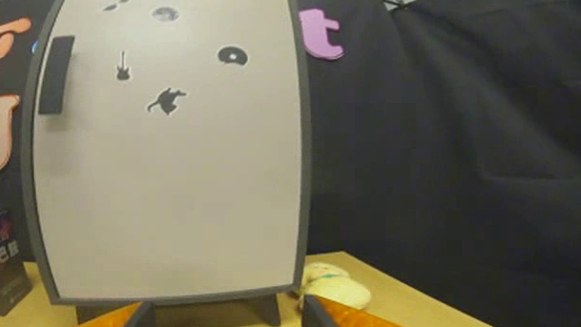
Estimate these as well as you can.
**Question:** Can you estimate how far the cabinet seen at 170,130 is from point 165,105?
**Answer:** 40 millimetres

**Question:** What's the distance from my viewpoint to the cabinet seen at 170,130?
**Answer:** 396 millimetres

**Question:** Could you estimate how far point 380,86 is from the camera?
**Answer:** 1155 millimetres

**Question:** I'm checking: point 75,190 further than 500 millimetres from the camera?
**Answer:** No

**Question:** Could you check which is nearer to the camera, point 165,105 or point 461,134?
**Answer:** Point 165,105

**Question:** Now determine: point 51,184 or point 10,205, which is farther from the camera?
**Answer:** Point 10,205

